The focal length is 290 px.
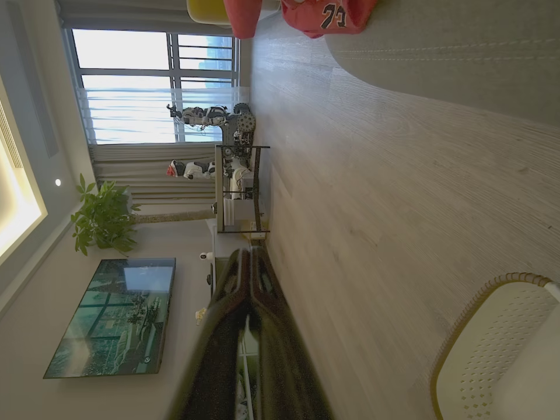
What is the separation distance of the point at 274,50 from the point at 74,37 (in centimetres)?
257.2

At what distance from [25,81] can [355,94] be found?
3.442 m

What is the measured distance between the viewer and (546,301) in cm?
37.6

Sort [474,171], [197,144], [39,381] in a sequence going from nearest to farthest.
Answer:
1. [474,171]
2. [39,381]
3. [197,144]

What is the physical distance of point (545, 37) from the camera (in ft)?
0.589

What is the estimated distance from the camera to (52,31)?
8.899 feet

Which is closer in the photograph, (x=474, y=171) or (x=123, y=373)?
(x=474, y=171)

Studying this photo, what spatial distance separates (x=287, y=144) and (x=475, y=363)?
1.627 m

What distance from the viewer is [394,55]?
32.6 cm

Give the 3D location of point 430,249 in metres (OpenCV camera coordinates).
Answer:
(0.342, 0.091, 0.706)

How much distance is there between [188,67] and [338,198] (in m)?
3.126

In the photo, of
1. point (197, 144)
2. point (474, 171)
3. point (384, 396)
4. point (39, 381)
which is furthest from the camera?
point (197, 144)

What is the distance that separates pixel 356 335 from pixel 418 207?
580 millimetres

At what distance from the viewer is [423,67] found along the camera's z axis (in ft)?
0.973

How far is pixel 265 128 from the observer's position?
263.9 centimetres

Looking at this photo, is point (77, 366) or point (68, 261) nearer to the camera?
point (77, 366)

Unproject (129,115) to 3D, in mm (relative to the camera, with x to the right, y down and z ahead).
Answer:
(-1892, -1198, 3448)

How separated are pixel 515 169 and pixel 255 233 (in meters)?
2.145

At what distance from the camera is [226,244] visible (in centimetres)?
247.8

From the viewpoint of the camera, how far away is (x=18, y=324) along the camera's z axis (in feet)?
7.301

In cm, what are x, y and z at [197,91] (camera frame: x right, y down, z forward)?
(-102.3, -146.5, 348.8)

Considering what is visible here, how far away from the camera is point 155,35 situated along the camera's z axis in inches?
124.67

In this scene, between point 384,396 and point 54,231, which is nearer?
point 384,396
